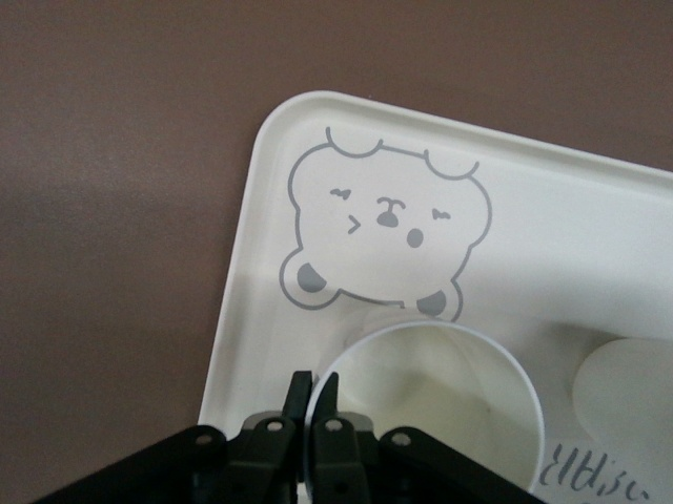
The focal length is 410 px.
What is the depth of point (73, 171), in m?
0.199
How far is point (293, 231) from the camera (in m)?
0.202
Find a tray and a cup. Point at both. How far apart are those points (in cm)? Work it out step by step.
Tray: pixel (536, 244), depth: about 20.8 cm
Cup: pixel (424, 373), depth: about 20.2 cm
Offset across the image: about 8.8 cm
Depth offset = 20.8 - 20.2 = 0.6 cm
Distance = sqrt(offset across the image^2 + depth offset^2) = sqrt(8.8^2 + 0.6^2) = 8.8 cm
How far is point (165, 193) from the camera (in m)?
0.202
